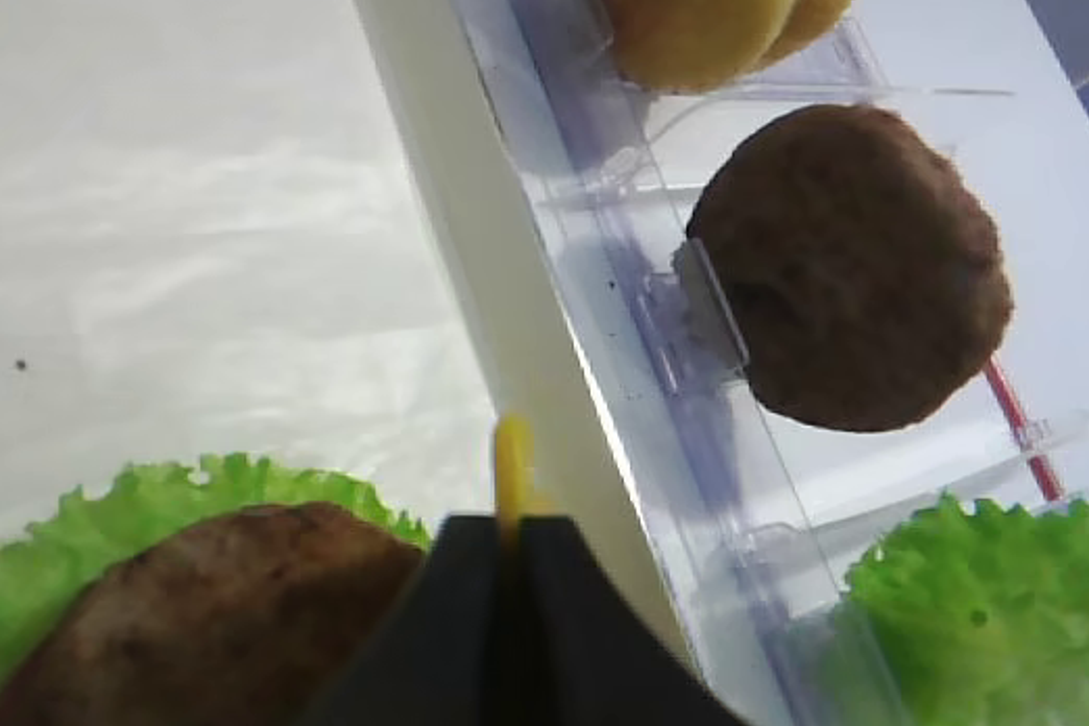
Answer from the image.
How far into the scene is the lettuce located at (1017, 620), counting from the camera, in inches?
10.2 in.
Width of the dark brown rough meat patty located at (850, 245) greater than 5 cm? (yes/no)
Yes.
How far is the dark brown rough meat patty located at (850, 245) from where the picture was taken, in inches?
10.7 in.
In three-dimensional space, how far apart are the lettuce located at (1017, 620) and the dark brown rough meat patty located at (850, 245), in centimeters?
10.3 cm.
